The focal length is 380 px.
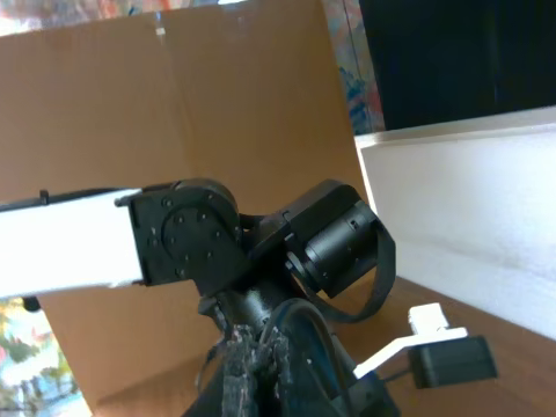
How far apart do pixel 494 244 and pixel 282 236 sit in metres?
0.617

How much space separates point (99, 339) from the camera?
810mm

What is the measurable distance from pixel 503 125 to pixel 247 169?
0.520 metres

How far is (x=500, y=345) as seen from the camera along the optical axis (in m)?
0.672

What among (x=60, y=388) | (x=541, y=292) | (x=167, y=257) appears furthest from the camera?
(x=60, y=388)

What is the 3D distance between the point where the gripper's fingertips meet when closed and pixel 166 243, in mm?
151

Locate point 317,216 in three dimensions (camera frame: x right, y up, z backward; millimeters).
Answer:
(27, -5, -255)

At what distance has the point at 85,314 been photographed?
793 millimetres

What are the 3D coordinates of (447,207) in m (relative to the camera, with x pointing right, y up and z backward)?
(0.355, 0.001, -0.794)

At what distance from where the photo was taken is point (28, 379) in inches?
85.32

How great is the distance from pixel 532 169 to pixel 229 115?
59.3 centimetres

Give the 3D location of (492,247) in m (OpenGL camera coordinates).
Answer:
(0.407, -0.074, -0.718)

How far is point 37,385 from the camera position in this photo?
2.185 m

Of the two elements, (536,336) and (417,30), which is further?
(417,30)

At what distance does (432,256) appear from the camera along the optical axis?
0.884m

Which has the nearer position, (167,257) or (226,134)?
(167,257)

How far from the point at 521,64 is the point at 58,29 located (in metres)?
1.083

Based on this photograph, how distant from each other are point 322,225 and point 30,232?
0.605 feet

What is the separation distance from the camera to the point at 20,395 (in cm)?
215.4

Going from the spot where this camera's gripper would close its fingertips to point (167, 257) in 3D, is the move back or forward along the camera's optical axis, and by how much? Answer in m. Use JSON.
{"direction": "forward", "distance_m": 0.137}

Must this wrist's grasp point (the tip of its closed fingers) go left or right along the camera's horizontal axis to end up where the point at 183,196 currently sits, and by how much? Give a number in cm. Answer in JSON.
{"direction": "left", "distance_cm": 5.5}

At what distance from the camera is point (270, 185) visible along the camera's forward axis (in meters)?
0.917

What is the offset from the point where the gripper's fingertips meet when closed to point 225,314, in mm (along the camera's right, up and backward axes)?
(-34, -38, -163)

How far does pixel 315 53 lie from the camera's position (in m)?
0.916

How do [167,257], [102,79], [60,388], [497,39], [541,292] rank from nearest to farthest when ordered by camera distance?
[167,257]
[541,292]
[102,79]
[497,39]
[60,388]

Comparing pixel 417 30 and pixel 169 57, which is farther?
pixel 417 30

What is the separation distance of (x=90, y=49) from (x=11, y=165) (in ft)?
0.902
